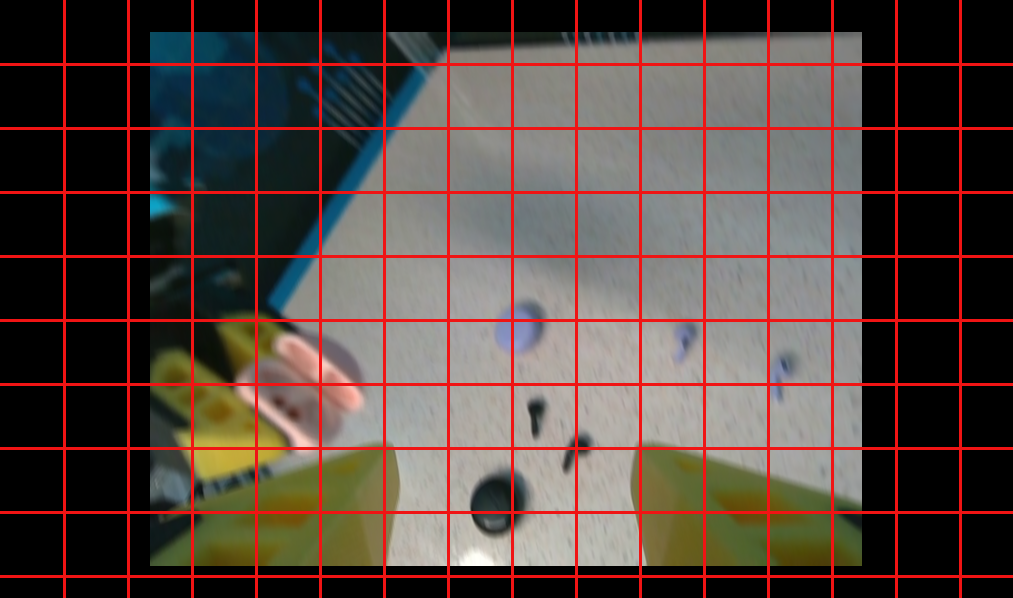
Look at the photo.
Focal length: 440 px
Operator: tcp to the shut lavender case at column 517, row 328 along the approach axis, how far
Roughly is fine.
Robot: 315 mm
